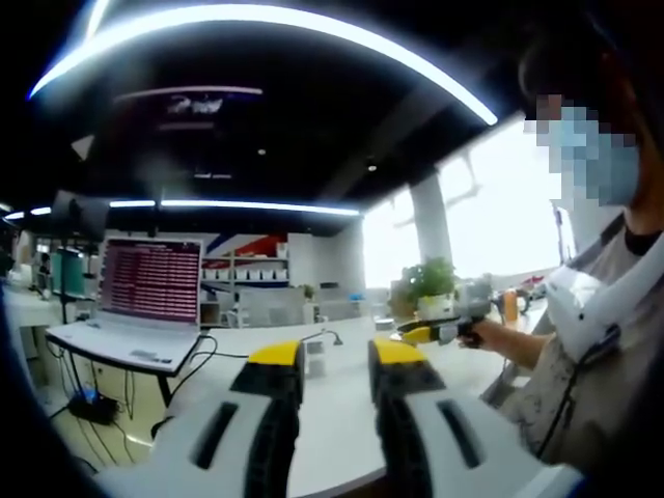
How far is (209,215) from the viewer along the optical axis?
15.086ft

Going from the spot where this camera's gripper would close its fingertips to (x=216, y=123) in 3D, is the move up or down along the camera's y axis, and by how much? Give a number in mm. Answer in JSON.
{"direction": "up", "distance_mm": 399}

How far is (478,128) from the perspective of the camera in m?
2.127

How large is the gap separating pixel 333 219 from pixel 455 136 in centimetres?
371.0

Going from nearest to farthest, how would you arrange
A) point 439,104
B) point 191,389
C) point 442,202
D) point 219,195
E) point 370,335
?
point 191,389, point 370,335, point 439,104, point 442,202, point 219,195

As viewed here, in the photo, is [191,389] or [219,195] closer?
[191,389]

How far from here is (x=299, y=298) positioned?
1742mm

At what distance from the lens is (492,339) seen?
0.299 meters

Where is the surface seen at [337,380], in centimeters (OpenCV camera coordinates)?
(0.2, 31.9, 44.6)

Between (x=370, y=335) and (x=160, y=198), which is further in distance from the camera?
(x=370, y=335)

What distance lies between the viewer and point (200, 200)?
3283 mm

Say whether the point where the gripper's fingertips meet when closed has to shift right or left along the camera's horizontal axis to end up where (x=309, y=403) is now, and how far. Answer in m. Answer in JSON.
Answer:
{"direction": "left", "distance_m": 0.050}

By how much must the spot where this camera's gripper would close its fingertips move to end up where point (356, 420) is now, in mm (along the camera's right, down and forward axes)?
(34, 232, 141)

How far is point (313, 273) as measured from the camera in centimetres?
564.4

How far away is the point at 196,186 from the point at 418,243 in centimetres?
406.5

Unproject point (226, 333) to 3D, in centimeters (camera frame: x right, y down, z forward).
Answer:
(-57.7, 45.6, 96.2)

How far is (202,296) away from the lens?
439.7 centimetres

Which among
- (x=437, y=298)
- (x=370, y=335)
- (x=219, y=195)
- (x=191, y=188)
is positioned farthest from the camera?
(x=219, y=195)

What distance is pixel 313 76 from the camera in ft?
5.263

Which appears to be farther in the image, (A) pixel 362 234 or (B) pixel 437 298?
(A) pixel 362 234

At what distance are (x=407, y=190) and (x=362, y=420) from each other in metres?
3.884

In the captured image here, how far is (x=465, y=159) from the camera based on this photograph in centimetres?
246.2

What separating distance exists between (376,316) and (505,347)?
108.5 centimetres

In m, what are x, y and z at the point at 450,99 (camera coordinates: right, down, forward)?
(1.290, -1.667, 1.767)

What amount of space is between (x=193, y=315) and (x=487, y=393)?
25.89 inches

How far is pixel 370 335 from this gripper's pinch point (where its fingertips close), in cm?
87.1

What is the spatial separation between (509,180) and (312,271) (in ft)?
15.966
